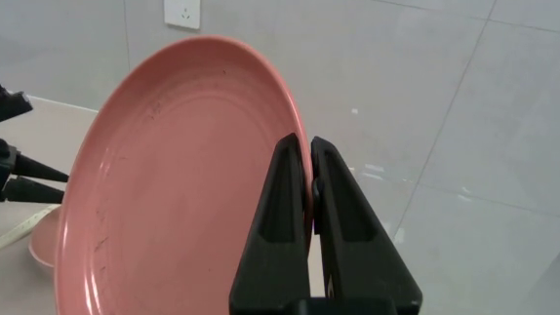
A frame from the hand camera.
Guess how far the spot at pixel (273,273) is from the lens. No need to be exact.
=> 7 cm.
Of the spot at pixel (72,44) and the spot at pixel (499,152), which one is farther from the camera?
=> The spot at pixel (72,44).
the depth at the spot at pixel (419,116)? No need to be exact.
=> 72 cm.
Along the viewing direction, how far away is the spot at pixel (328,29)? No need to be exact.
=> 67 cm.
